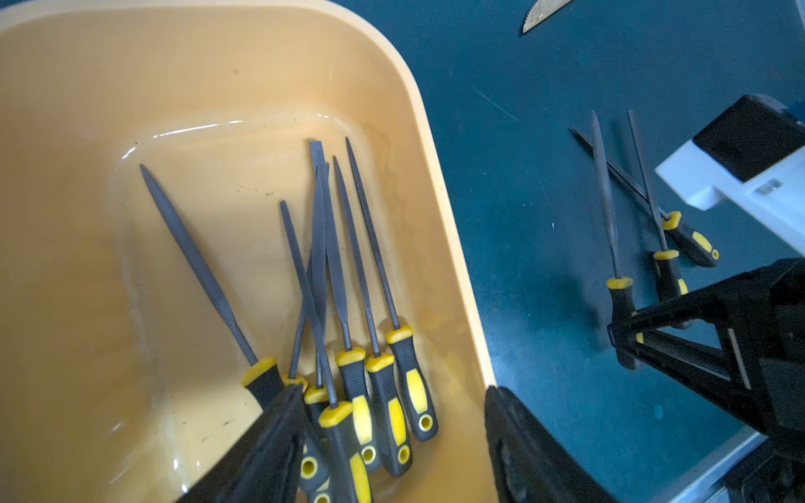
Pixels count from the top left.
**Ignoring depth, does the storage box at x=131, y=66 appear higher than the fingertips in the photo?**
Yes.

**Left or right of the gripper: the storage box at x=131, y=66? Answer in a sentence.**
That's left.

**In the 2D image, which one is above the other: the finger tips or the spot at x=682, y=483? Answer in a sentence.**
The finger tips appear above the spot at x=682, y=483 in the 2D image.

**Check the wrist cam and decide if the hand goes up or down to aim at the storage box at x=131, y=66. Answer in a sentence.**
It's up.

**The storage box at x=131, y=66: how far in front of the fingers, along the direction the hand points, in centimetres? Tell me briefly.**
7.2 cm ahead.

